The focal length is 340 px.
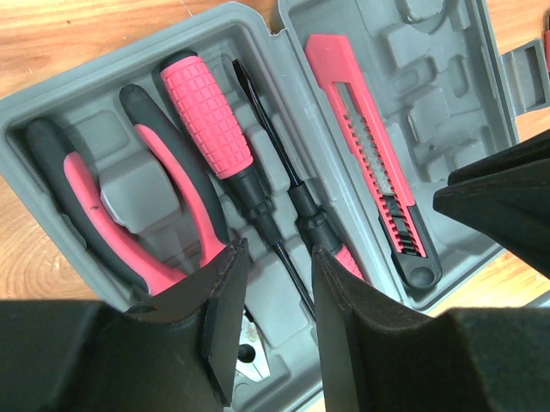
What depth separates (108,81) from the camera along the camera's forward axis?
135 millimetres

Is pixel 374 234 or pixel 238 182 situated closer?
pixel 238 182

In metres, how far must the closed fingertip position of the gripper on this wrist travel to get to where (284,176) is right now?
0.040

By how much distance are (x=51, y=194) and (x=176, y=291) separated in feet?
0.278

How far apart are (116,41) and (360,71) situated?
4.71 inches

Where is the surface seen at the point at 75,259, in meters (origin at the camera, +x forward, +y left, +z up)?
(0.138, 0.085, -0.021)

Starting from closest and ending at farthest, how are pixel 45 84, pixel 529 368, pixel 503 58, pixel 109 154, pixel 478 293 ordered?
pixel 529 368 → pixel 45 84 → pixel 109 154 → pixel 503 58 → pixel 478 293

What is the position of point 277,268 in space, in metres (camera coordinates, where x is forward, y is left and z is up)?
(0.175, 0.002, -0.031)

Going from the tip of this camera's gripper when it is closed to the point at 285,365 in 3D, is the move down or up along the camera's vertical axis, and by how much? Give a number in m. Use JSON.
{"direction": "down", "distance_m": 0.073}

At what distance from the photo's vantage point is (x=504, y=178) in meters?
0.135

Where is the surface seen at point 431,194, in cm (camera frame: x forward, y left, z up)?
(21.5, -9.7, 0.9)

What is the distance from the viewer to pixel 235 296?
10.9cm

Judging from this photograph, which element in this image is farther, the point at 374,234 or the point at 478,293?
the point at 478,293

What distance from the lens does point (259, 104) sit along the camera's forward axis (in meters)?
0.161

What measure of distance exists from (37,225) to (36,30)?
84 mm

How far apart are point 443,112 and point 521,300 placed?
18.7cm

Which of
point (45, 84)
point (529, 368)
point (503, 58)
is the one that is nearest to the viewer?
point (529, 368)

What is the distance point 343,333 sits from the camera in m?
0.069

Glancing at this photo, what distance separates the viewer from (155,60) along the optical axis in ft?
0.455

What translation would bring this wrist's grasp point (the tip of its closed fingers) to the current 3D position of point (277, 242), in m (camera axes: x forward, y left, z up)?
(0.024, 0.001, 0.001)

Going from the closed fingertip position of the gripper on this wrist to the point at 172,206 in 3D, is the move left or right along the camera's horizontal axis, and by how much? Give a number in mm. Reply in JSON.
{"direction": "left", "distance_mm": 48}

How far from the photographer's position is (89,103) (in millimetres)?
142

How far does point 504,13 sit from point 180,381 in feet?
0.938

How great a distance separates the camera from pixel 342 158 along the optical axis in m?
0.175

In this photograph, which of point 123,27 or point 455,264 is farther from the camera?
point 455,264

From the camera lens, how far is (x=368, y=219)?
0.610 feet

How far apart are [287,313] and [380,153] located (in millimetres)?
101
